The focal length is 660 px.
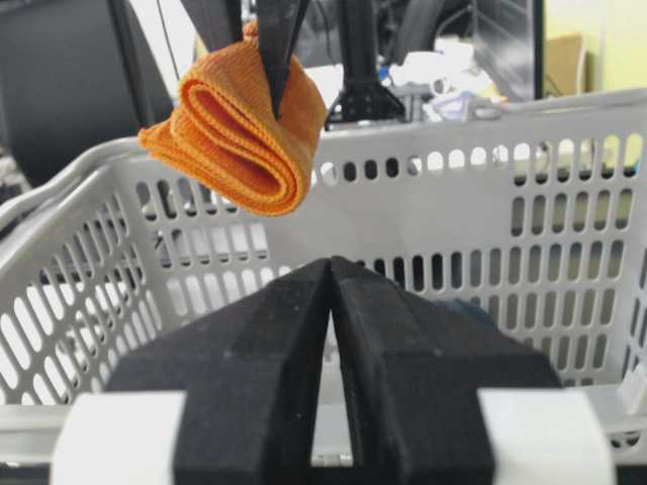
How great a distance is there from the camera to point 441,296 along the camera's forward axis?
0.475 meters

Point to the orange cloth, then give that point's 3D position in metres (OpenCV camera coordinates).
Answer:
(238,132), at (-0.025, -0.036, 0.200)

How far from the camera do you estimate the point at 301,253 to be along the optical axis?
0.468 meters

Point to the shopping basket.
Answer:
[485,125]

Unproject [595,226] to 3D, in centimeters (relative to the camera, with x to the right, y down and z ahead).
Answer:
(18.6, -1.7, 44.3)

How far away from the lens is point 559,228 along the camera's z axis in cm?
44.7

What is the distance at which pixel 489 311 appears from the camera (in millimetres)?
481

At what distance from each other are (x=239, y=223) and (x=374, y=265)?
0.331 ft

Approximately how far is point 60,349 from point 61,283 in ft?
0.124

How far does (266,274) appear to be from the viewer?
1.608ft

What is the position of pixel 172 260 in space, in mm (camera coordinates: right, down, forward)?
(-108, 6, 482)

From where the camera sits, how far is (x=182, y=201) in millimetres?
452

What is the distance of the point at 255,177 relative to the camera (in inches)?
8.40

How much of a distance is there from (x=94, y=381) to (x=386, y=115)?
478 mm

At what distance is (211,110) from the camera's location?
0.196 meters

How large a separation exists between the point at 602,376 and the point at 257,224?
0.271 metres
